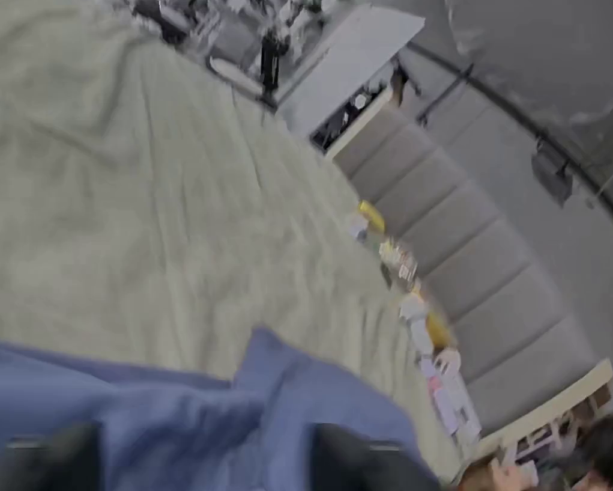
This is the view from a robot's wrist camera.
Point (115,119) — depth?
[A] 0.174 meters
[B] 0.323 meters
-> B
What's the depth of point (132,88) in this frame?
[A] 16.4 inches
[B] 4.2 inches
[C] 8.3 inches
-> A
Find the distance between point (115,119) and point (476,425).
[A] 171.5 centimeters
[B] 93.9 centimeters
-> B
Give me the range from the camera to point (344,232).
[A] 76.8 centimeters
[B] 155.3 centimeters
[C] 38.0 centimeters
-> A
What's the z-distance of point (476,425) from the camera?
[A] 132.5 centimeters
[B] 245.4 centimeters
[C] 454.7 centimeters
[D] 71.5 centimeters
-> D
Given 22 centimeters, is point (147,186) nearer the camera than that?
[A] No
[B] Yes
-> A
